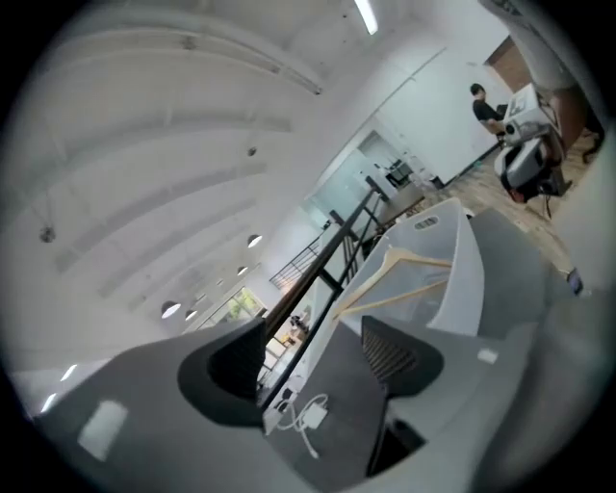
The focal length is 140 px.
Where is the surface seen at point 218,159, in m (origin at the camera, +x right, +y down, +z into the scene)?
(-1.957, -1.840, 2.453)

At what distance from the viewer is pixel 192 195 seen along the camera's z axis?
8.606 feet

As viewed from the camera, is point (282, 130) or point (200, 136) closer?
point (200, 136)

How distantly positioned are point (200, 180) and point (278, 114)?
221.1cm

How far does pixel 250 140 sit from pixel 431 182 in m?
4.413

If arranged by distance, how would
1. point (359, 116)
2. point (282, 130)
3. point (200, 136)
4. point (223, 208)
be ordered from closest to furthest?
point (200, 136) → point (359, 116) → point (282, 130) → point (223, 208)

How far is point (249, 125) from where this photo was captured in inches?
87.07

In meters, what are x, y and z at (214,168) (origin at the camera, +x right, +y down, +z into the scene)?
(-2.119, -1.686, 2.552)

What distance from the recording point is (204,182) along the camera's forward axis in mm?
2623

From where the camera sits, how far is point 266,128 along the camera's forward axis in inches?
100.11

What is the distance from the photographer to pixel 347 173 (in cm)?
479.4

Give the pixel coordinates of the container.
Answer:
(462, 279)

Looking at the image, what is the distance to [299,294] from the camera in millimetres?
703

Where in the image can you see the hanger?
[404, 275]

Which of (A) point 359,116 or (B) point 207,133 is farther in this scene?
(A) point 359,116

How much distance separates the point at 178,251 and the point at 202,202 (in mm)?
1646

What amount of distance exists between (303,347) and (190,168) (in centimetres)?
338.3

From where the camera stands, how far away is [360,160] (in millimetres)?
4387

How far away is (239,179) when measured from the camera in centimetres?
337.4
